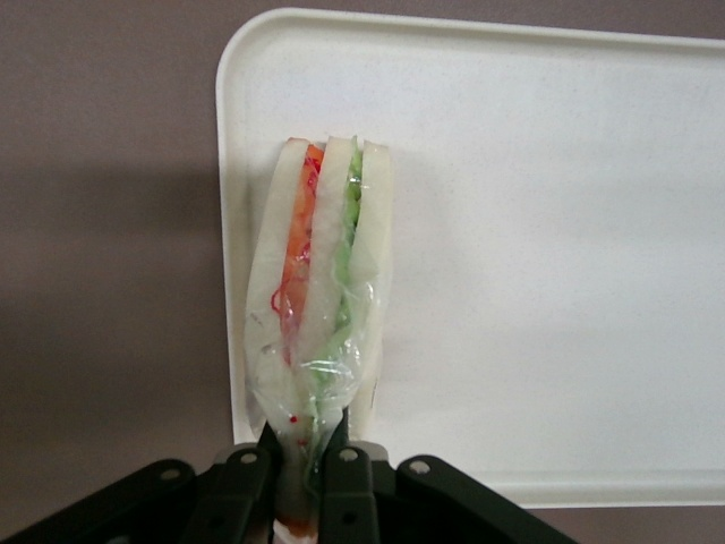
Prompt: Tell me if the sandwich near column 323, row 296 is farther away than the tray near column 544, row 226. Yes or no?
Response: No.

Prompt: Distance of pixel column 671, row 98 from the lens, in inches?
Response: Around 8.6 in.

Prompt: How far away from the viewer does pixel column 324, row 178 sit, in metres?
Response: Estimated at 0.159 m.

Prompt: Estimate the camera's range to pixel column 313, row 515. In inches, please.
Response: Close to 4.7 in.

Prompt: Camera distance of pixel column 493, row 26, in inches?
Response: About 7.8 in from the camera.

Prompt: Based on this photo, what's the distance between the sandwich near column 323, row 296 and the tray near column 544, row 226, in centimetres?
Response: roughly 15.1 cm

